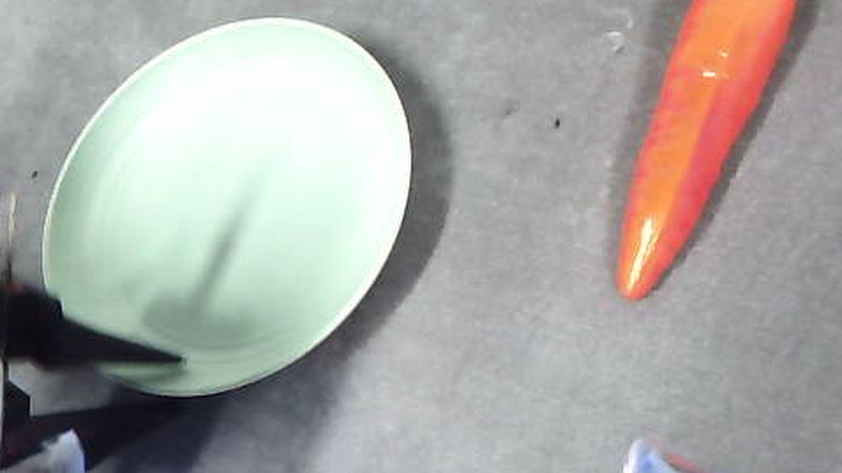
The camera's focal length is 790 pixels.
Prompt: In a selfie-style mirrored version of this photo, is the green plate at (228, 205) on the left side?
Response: no

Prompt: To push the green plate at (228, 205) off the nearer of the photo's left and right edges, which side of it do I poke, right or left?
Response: right

